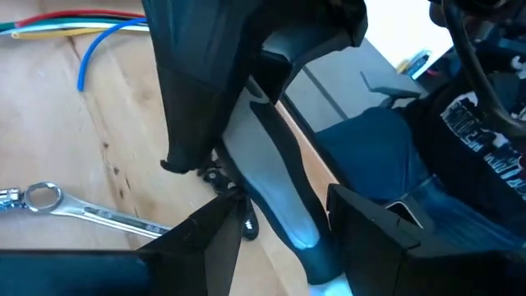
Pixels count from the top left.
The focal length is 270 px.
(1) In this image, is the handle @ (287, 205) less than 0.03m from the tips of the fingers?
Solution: Yes
